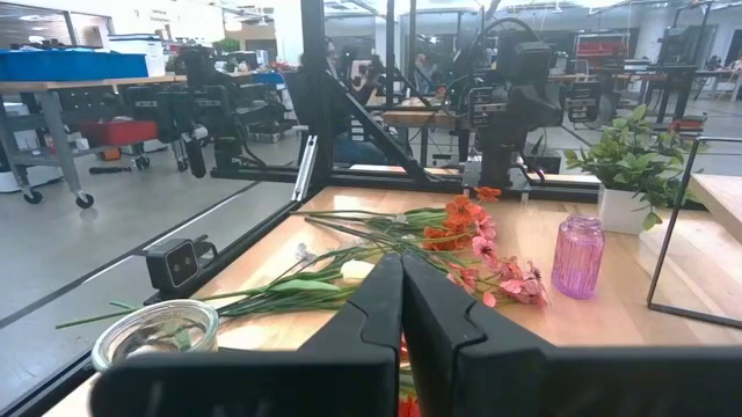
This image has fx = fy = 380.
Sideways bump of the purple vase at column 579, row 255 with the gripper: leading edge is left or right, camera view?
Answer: right
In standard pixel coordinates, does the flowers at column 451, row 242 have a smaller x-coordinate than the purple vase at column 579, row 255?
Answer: yes
